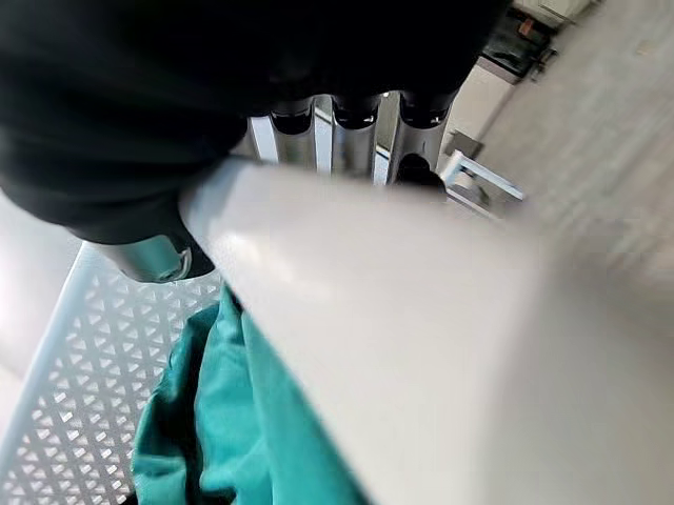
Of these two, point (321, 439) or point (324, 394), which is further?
point (321, 439)

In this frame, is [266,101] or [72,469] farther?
[72,469]

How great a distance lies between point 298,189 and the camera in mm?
75

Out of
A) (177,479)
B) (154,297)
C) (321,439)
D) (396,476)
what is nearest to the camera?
(396,476)

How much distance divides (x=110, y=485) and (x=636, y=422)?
283 millimetres

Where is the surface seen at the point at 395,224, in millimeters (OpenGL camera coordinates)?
(14, 8, -64)

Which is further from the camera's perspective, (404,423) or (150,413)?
(150,413)

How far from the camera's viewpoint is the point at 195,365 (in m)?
0.178

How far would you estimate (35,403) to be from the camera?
19.9 centimetres

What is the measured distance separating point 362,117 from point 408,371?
8.4 cm

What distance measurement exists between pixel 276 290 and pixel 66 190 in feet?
0.152

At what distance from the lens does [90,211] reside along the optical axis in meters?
0.077

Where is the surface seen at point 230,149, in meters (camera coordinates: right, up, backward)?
(-0.021, 0.027, -0.077)

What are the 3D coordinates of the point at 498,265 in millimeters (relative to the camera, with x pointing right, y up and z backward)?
(30, 0, -57)

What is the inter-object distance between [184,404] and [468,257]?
0.159 metres

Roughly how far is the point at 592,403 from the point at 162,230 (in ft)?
0.330

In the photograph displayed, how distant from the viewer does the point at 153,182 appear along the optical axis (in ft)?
0.240

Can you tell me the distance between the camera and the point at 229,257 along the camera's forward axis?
84mm

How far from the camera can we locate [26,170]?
6.1cm

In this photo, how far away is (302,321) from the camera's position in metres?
0.069

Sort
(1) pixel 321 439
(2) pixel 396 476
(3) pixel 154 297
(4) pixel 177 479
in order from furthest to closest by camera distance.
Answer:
(3) pixel 154 297, (4) pixel 177 479, (1) pixel 321 439, (2) pixel 396 476

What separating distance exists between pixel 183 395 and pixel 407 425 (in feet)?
0.477

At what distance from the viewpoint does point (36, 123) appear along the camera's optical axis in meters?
0.053
